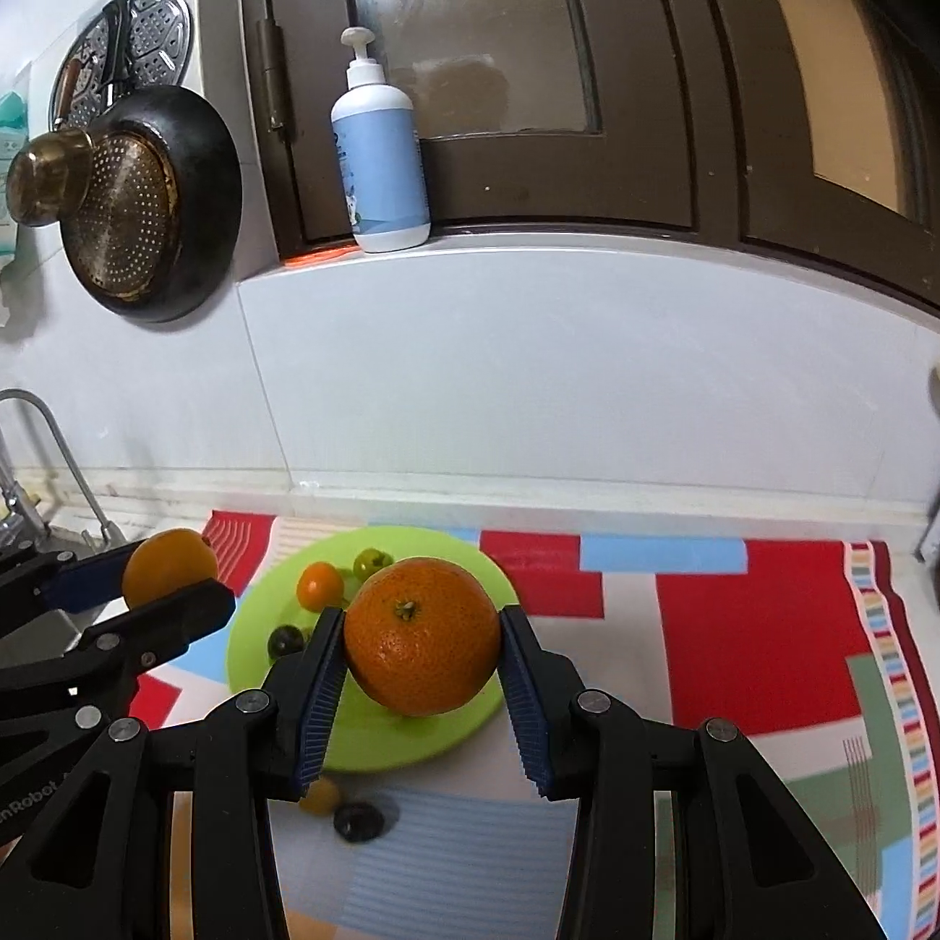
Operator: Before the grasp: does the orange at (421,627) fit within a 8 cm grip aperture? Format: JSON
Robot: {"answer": true}
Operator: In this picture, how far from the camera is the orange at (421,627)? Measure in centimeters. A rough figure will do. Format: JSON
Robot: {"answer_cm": 10}
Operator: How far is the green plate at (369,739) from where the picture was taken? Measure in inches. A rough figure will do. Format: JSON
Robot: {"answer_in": 9}
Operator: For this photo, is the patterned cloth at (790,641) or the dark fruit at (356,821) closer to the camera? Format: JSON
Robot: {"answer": "dark fruit"}
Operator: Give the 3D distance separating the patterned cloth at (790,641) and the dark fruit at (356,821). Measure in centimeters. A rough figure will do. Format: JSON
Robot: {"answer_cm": 33}
